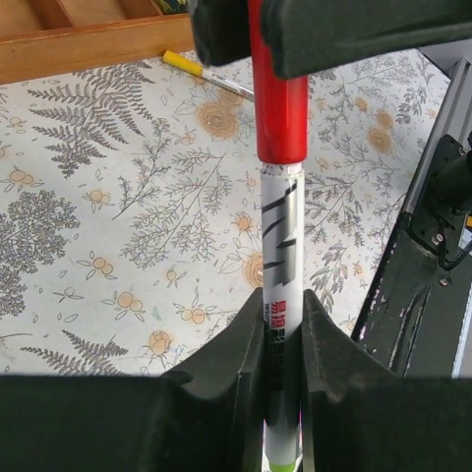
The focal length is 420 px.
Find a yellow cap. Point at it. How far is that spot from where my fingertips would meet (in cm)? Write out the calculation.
Where the fingertips would meet: at (283, 295), depth ~ 14.9 cm
Yellow cap: at (174, 59), depth ~ 44.1 cm
Ahead = object depth - fingertip depth = 44.1 - 14.9 = 29.2 cm
Right of the fingertips ~ -11.9 cm
Down from the fingertips ~ -20.8 cm
Distance = sqrt(ahead**2 + right**2 + down**2) = sqrt(29.2**2 + (-11.9)**2 + (-20.8)**2) = 37.8 cm
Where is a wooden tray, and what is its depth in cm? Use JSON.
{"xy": [12, 39], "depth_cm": 32.8}
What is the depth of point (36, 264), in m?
0.322
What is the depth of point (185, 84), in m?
0.448
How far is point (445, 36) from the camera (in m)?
0.096
